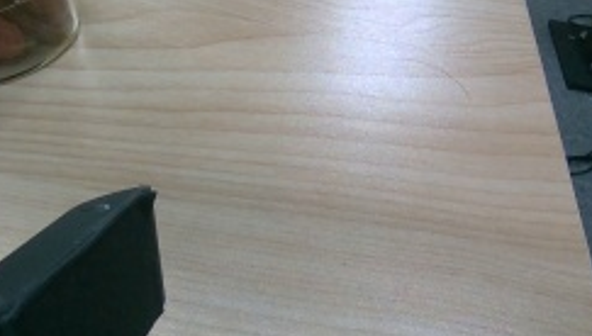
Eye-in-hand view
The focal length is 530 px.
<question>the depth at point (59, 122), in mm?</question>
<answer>159 mm</answer>
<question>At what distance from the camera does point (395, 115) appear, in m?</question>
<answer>0.170 m</answer>
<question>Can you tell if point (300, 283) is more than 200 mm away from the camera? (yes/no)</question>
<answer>no</answer>
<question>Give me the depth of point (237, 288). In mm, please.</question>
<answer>126 mm</answer>
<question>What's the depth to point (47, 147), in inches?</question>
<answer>6.0 in</answer>
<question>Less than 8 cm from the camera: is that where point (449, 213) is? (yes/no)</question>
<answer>no</answer>
